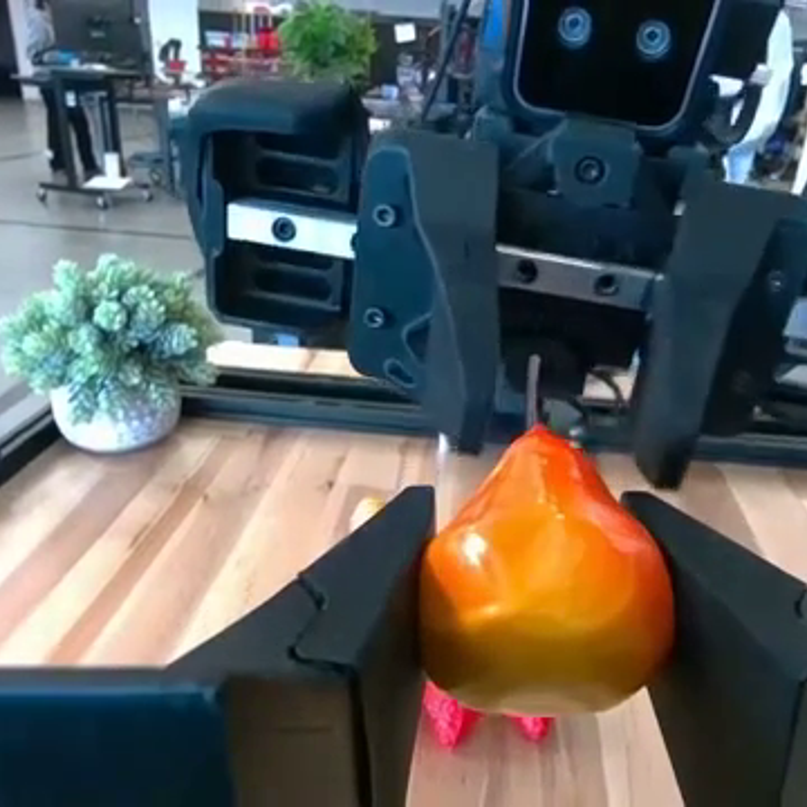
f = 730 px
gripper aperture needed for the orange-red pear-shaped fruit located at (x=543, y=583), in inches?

1.2

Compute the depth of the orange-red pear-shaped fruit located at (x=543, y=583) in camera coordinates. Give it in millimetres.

82

